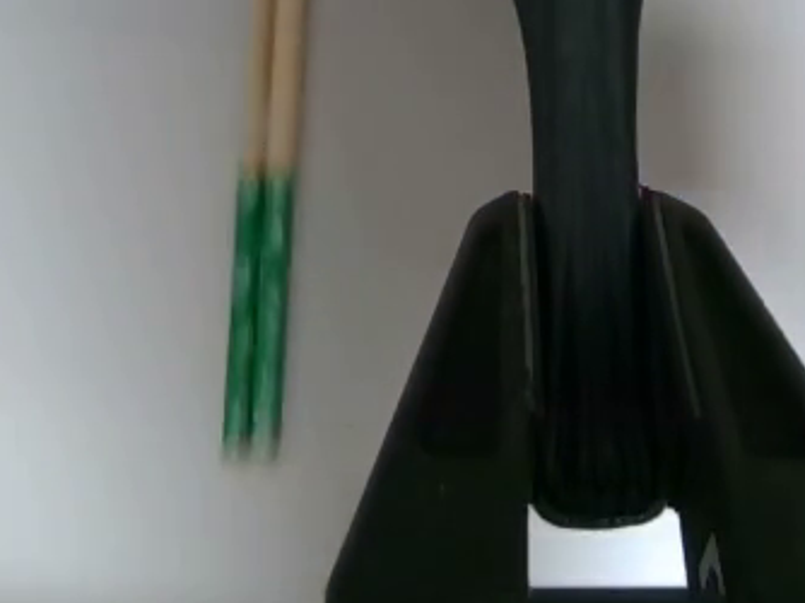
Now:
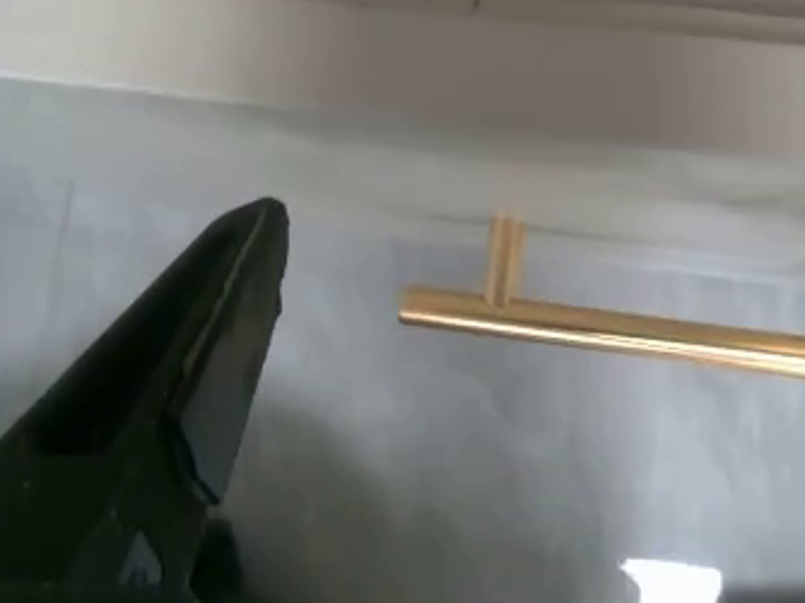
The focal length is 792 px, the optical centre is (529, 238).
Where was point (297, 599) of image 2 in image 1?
out of view
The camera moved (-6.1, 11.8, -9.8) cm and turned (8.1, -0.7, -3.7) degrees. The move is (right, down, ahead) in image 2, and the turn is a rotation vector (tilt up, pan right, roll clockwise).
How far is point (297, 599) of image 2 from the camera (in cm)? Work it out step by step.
Same point in image 1: out of view, so can't triangulate
Depth ≈ 66.0 cm
